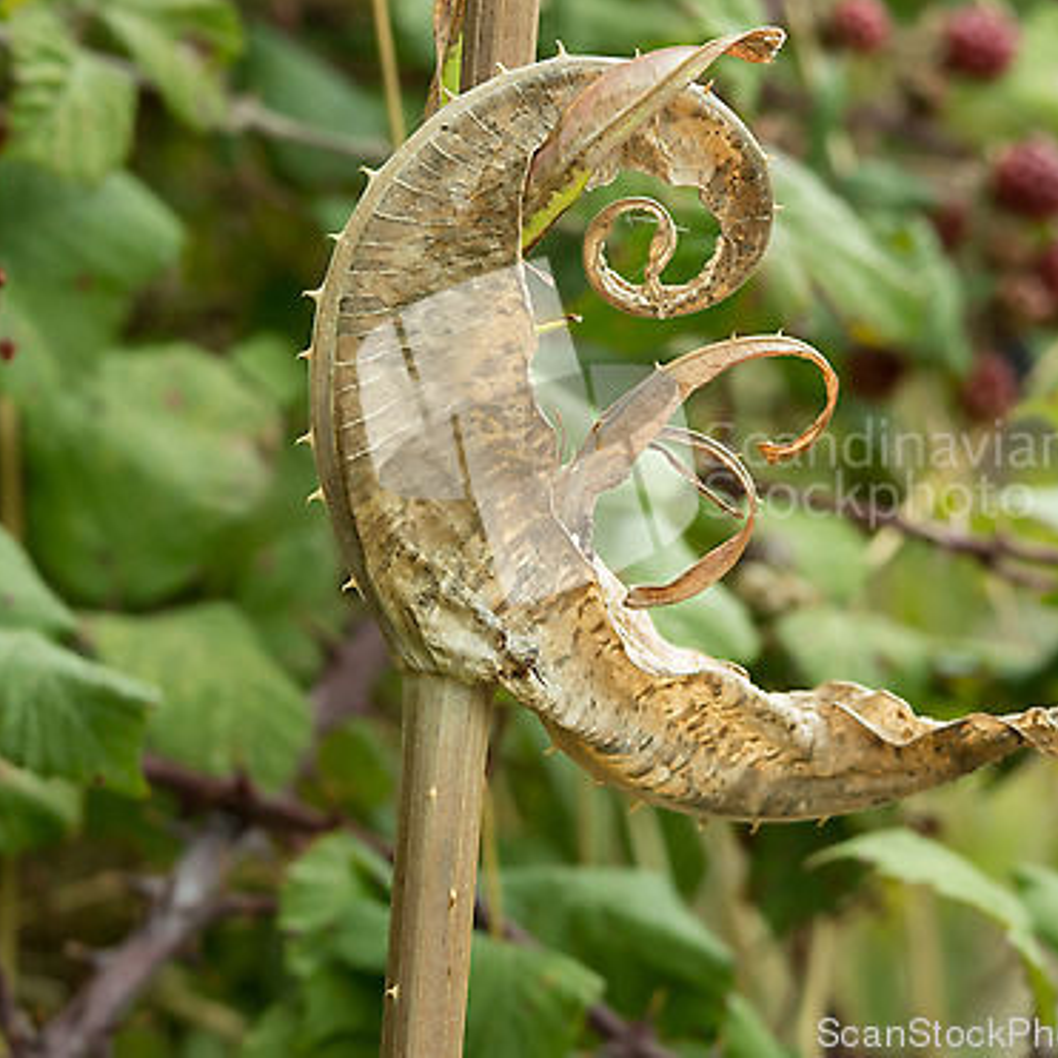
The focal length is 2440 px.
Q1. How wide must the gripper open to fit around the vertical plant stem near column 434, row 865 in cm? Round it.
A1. Roughly 1 centimetre.

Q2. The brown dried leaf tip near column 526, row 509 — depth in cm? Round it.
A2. Roughly 33 centimetres.

